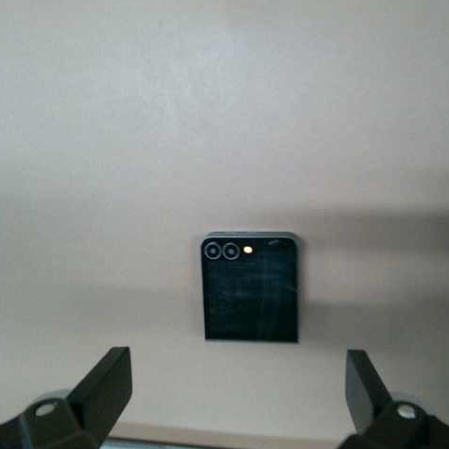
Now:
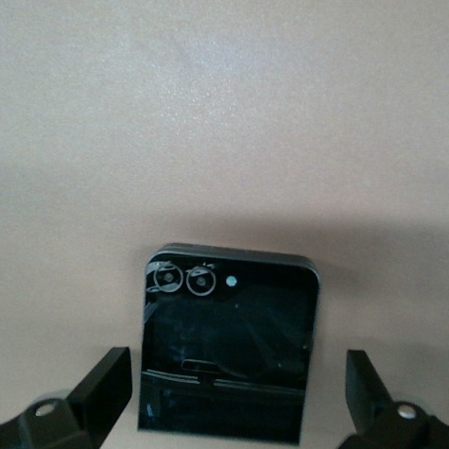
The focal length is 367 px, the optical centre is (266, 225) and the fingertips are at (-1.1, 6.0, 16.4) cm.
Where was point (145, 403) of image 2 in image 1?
[208, 321]
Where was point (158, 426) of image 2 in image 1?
[217, 337]
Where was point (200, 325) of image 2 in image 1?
[234, 277]
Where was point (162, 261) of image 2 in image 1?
[208, 242]
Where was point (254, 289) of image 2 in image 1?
[261, 253]
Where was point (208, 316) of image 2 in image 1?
[237, 271]
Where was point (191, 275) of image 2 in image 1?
[225, 248]
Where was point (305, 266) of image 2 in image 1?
[288, 237]
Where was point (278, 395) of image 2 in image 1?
[283, 315]
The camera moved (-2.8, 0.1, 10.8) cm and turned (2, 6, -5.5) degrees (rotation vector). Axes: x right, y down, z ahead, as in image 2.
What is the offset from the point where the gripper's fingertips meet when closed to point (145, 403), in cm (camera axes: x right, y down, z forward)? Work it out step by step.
Same point in image 1: (208, 321)
Lens distortion: small
With the camera's turn undone = (208, 321) rotated by (-2, -6, 5.5) degrees = (157, 329)
Parallax in y = 329 − 403 = -74 px
Pixels from centre = 329 − 225 = 104 px
Depth = (focal length × move down − pixels from centre × move ahead) / parallax = (367 × 0.1 − 104 × 10.8) / (-74) = (36.7 − 1123.2) / (-74) = -1086.5 / (-74) = 14.7 cm
Right of the camera = (x − centre x) × depth / focal length = (145 − 266) × 14.7 / 367 = -4.8 cm
Down from the camera = (y − centre y) × depth / focal length = (403 − 225) × 14.7 / 367 = 7.1 cm
Offset = (right, down, depth) − fingertips = (-4.8, 7.1, 14.7) − (-1.1, 6.0, 16.4) = (-3.7, 1.1, -1.7) cm
Would closing now pinch that exact spot? maybe
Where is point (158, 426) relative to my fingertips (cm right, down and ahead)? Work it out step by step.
Same point in image 1: (217, 337)
Lens distortion: small
With the camera's turn undone = (217, 337) rotated by (-2, -6, 5.5) degrees = (165, 346)
Parallax in y = 346 − 426 = -80 px
Pixels from centre = 346 − 225 = 121 px
Depth = (focal length × move down − pixels from centre × move ahead) / parallax = (367 × 0.1 − 121 × 10.8) / (-80) = (36.7 − 1306.8) / (-80) = -1270.1 / (-80) = 15.9 cm
Right of the camera = (x − centre x) × depth / focal length = (158 − 266) × 15.9 / 367 = -4.7 cm
Down from the camera = (y − centre y) × depth / focal length = (426 − 225) × 15.9 / 367 = 8.7 cm
Offset = (right, down, depth) − fingertips = (-4.7, 8.7, 15.9) − (-1.1, 6.0, 16.4) = (-3.6, 2.7, -0.5) cm
Would closing now pinch that exact spot? no
